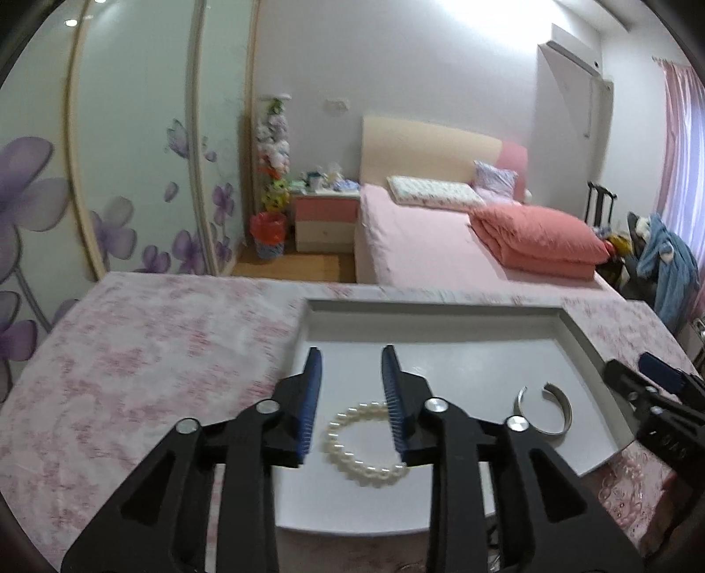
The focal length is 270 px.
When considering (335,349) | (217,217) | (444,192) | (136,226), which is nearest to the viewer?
(335,349)

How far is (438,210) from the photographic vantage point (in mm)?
1669

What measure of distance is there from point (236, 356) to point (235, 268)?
1.726 meters

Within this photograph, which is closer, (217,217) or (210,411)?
(210,411)

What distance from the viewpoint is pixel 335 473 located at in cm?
15.5

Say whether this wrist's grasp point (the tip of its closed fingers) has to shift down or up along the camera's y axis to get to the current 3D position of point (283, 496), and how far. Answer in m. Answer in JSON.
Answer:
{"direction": "down", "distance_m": 0.103}

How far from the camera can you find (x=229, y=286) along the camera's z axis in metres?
0.335

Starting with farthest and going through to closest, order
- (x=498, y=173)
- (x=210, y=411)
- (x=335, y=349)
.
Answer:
1. (x=498, y=173)
2. (x=335, y=349)
3. (x=210, y=411)

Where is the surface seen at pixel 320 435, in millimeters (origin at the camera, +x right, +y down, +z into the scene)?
(-23, 111, 181)

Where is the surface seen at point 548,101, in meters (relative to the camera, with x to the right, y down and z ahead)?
(1.852, -1.739, 1.583)

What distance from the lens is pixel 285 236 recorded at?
205.2cm

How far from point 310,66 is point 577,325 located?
2.226 m

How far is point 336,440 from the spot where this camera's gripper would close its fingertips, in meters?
0.086

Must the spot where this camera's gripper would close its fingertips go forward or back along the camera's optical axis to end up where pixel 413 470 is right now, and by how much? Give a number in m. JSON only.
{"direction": "forward", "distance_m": 0.028}

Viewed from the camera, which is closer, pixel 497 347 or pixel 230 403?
pixel 230 403

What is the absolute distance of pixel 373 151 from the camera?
1.885 m

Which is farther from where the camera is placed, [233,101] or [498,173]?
[498,173]

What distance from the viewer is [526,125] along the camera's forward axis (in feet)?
5.738

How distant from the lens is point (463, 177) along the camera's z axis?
6.473 ft

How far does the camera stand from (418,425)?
0.075 metres

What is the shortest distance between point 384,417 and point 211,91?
170.1cm

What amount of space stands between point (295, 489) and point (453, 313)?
22.7cm

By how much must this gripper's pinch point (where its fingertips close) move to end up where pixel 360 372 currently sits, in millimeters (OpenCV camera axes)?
(8, 42, 105)

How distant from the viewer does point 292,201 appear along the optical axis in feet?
6.334

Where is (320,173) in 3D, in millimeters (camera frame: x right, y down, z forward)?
(-240, -885, 1993)

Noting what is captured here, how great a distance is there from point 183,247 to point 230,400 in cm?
125.6

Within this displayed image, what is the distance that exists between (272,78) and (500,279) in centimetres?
207.1
